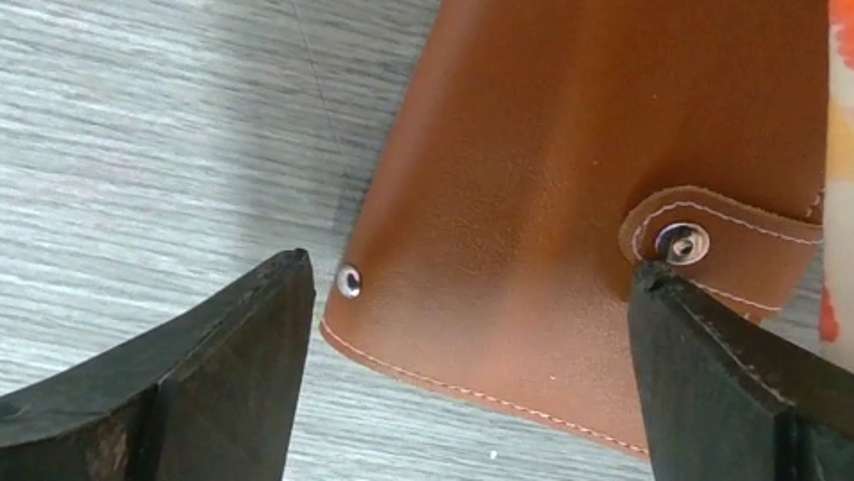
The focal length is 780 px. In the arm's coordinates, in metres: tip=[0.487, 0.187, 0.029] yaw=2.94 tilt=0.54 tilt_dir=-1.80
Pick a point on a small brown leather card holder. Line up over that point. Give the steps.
Small brown leather card holder: at (574, 154)
Spot straight below the gripper: (466, 274)
Error right in the image ≈ 0.019 m
Error up in the image ≈ 0.025 m
Image right, in the arm's axes = (cos(yaw), sin(yaw)) = (cos(2.94), sin(2.94)) = (-0.980, 0.200)
Image up, in the arm's axes = (-sin(yaw), cos(yaw)) = (-0.200, -0.980)
Move = error right · image right + error up · image up = 0.019 · (-0.980, 0.200) + 0.025 · (-0.200, -0.980) = (-0.024, -0.021) m
Target = tip + move = (0.487, 0.187) + (-0.024, -0.021) = (0.463, 0.166) m
Length of the move = √((-0.024)² + (-0.021)²) = 0.032 m
Lined up to begin with (within 0.02 m)? 0.032 ≥ 0.02, so no
